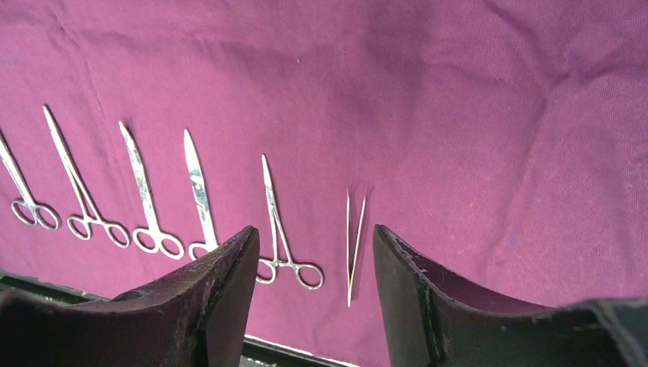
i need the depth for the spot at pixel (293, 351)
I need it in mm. 348 mm
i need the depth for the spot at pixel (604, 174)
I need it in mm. 181 mm
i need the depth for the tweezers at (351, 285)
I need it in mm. 266 mm
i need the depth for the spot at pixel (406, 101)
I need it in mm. 188 mm
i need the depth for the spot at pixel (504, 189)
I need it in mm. 199 mm
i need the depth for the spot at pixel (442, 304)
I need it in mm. 67 mm
